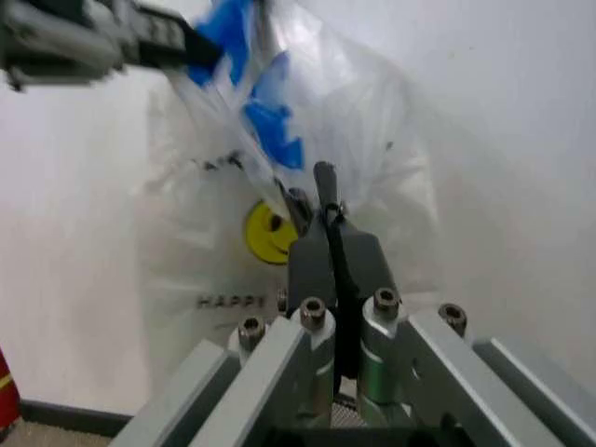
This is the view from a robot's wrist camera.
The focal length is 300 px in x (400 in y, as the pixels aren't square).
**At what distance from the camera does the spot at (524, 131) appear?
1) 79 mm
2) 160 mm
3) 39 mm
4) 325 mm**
4

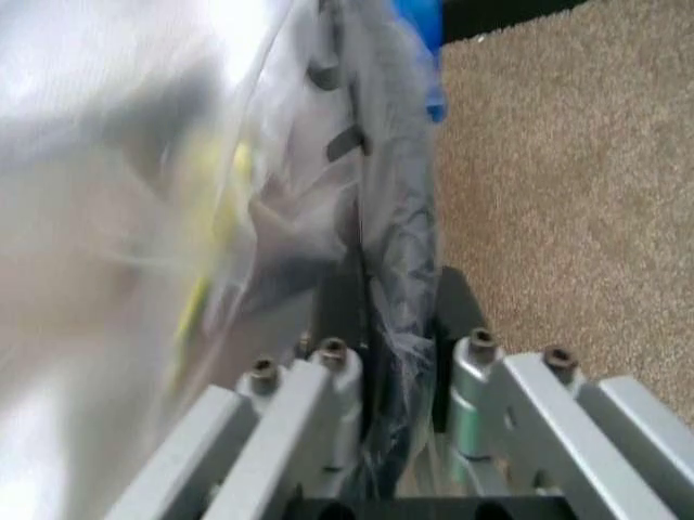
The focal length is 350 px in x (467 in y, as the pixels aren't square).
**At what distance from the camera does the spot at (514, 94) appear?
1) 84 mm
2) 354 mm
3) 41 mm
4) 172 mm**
2

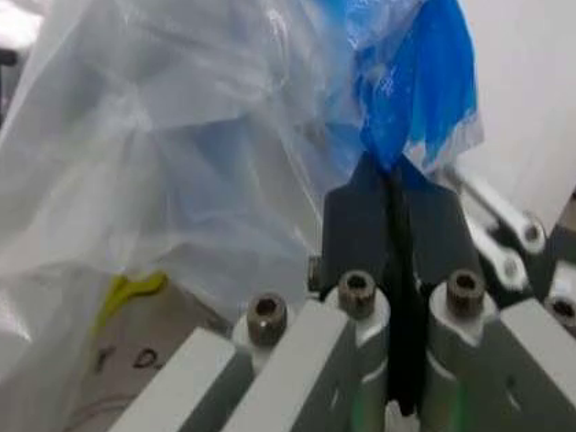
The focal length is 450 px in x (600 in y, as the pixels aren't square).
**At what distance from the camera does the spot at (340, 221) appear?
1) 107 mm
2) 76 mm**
1

